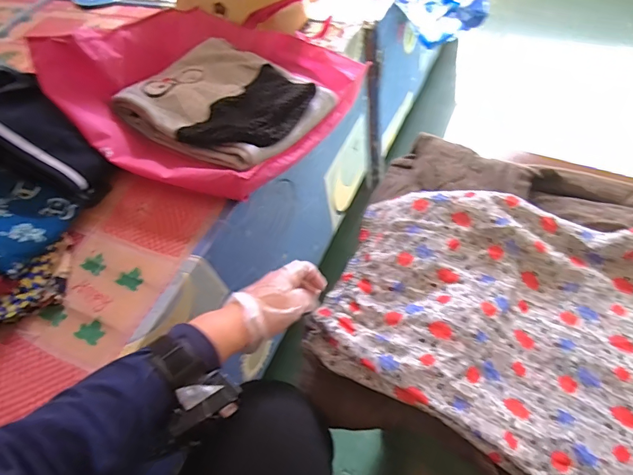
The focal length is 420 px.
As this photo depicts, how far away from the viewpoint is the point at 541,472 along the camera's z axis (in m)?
0.438

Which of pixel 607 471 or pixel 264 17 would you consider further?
pixel 264 17

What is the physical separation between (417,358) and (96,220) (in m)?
0.499

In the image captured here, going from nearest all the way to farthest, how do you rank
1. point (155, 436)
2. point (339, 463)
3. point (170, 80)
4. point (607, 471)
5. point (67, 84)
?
point (155, 436)
point (607, 471)
point (67, 84)
point (170, 80)
point (339, 463)

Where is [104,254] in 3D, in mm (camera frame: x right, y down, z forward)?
(-299, 24, 596)

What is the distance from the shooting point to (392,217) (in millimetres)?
583

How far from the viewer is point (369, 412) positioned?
51.5cm

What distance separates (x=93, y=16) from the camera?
107.5cm

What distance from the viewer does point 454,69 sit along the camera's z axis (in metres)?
1.470

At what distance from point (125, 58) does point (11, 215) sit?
31.3 centimetres

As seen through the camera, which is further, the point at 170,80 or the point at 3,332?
the point at 170,80

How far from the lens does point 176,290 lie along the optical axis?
1.782 feet

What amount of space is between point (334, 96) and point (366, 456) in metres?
0.683

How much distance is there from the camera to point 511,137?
1.345 meters

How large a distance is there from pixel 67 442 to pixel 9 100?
0.529m

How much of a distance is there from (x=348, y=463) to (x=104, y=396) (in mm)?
619

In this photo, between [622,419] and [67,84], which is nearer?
[622,419]

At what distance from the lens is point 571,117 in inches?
53.87

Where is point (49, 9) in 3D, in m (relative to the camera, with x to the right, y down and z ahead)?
(-0.723, -0.617, 1.144)

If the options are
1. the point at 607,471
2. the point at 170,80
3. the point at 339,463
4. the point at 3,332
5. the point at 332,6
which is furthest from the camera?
the point at 332,6

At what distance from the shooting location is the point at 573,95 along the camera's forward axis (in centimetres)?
142.5

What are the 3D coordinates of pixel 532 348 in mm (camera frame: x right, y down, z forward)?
(257, 132, 504)

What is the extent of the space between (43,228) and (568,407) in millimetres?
681
